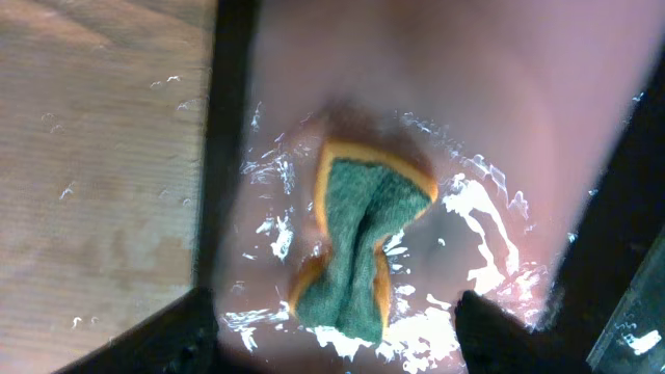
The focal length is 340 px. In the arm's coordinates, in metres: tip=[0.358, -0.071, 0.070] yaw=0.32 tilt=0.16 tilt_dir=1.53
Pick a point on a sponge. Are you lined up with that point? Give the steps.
Sponge: pixel (375, 192)
Where the gripper would land: (325, 223)
Offset right in the picture ~ 0.021 m
Offset up in the picture ~ 0.016 m
Picture right, in the arm's axes = (cos(yaw), sin(yaw)) = (cos(0.32), sin(0.32)) = (0.949, 0.315)
Picture up, in the arm's axes = (-sin(yaw), cos(yaw)) = (-0.315, 0.949)
Move = offset right * picture right + offset up * picture up = 0.021 * (0.949, 0.315) + 0.016 * (-0.315, 0.949) = (0.015, 0.022) m
Goal = tip + move = (0.358, -0.071) + (0.015, 0.022) = (0.373, -0.049) m
Length of the move = sqrt(0.015**2 + 0.022**2) = 0.027 m
Lined up (within 0.02 m)? 0.027 >= 0.02, so no
